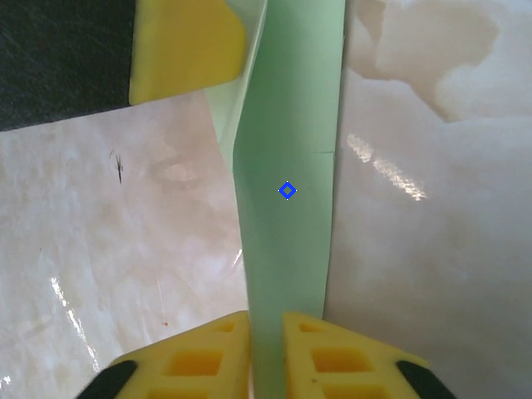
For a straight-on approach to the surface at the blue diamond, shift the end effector 6 mm to the right and 31 mm up.
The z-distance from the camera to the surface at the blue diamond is 103 mm.
